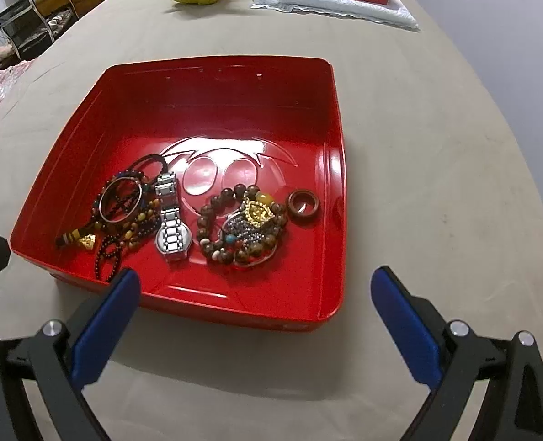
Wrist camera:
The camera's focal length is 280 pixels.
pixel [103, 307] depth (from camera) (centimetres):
7.8
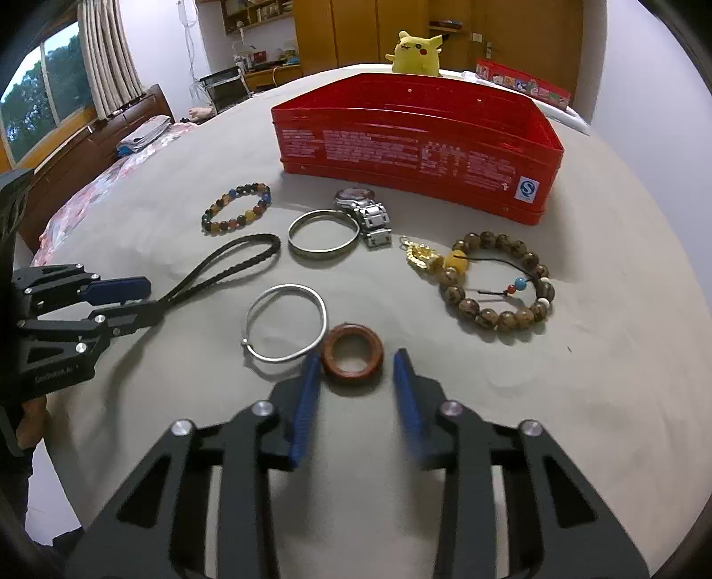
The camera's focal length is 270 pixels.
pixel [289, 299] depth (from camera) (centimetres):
15.1
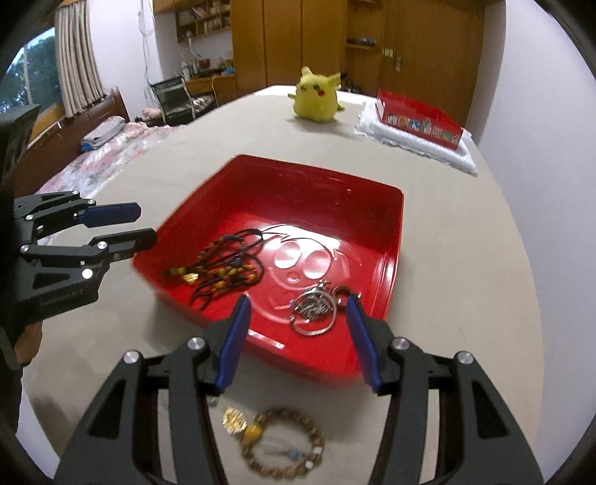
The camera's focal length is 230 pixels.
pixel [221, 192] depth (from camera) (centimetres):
31.7
